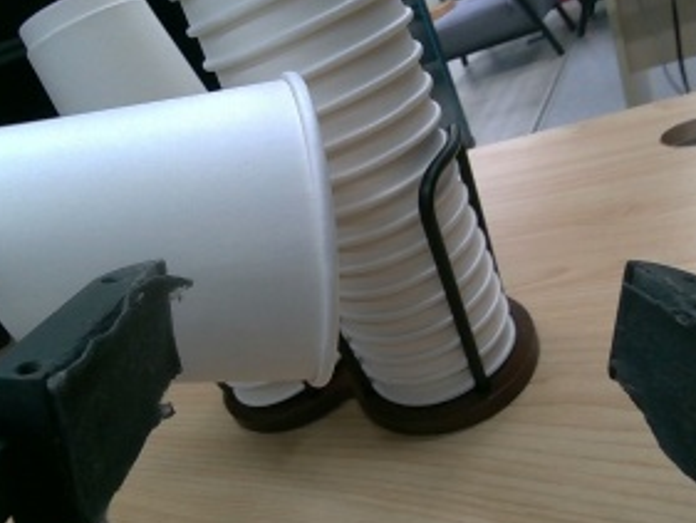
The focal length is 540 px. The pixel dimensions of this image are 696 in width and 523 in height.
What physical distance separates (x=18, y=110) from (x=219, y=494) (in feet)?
3.678

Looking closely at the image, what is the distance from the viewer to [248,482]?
0.297m

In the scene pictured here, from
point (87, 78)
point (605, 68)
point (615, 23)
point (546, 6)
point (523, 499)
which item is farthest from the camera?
point (546, 6)

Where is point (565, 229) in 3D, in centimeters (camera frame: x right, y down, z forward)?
(15.1, -2.2, 37.2)

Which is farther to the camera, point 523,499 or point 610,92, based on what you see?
point 610,92

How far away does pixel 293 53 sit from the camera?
0.191 m

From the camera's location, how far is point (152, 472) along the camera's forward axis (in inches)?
13.42

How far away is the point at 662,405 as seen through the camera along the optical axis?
83 mm

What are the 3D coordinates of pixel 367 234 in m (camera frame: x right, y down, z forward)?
(0.008, -0.011, 0.224)

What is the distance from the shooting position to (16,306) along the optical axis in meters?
0.123

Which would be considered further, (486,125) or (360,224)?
(486,125)

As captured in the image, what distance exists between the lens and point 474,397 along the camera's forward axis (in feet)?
0.862

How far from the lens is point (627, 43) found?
4.708ft

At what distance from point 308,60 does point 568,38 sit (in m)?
3.666

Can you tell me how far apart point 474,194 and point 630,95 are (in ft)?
5.020

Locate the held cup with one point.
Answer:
(107, 224)

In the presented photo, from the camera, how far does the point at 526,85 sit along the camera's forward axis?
113.84 inches

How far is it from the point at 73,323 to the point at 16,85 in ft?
4.240
